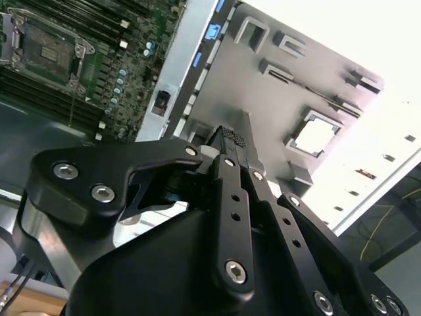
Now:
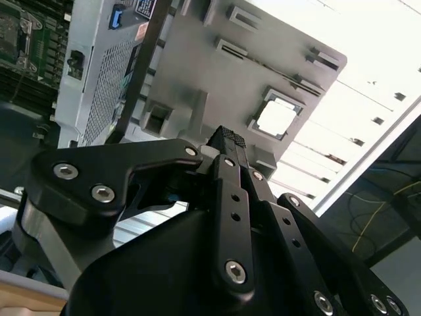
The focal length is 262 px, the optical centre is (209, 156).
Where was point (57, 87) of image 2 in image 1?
[104, 107]
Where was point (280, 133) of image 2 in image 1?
[317, 151]
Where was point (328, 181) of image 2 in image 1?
[357, 194]
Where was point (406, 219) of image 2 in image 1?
[415, 223]
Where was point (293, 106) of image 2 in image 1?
[331, 126]
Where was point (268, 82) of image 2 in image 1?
[308, 103]
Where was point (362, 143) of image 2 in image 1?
[393, 159]
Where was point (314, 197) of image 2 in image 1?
[342, 210]
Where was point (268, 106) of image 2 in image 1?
[307, 126]
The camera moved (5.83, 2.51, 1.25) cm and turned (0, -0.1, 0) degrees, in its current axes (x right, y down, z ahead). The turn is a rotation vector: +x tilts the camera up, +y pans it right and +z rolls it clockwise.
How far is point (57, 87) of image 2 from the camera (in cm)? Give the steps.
Same point in image 1: (104, 107)
Lens distortion: small
With the camera's turn undone = (104, 107) rotated by (0, 0.1, 0) degrees = (105, 107)
Disparity in x = 105 - 57 = 48 px
Pixels from centre = 105 - 209 = -104 px
Depth = (focal length * move right - pixels from centre * move ahead) / disparity = (262 * 5.83 - (-104) * 1.25) / 48 = (1527.46 - (-130)) / 48 = 1657.46 / 48 = 34.5 cm
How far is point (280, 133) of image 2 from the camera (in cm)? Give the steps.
Same point in image 1: (317, 151)
Lens distortion: small
With the camera's turn undone = (317, 151) rotated by (0, 0.1, 0) degrees = (318, 151)
Disparity in x = 318 - 280 = 38 px
Pixels from centre = 318 - 209 = 109 px
Depth = (focal length * move right - pixels from centre * move ahead) / disparity = (262 * 5.83 - 109 * 1.25) / 38 = (1527.46 - 136.25) / 38 = 1391.21 / 38 = 36.6 cm
